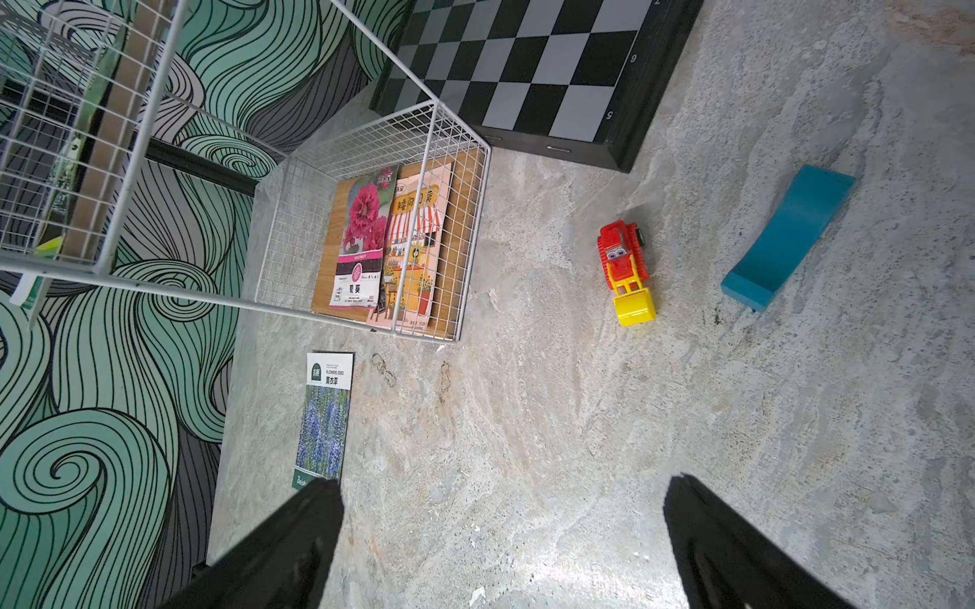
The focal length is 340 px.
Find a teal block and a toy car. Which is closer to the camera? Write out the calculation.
Teal block: pixel (817, 193), depth ≈ 19.0 cm
Toy car: pixel (621, 242), depth ≈ 24.5 cm
Comparison: 19.0 < 24.5
Answer: teal block
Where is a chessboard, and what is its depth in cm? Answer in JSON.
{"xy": [550, 72], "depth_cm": 29.2}
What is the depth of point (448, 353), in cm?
35.1
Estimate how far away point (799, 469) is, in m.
0.190
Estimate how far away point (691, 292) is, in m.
0.237
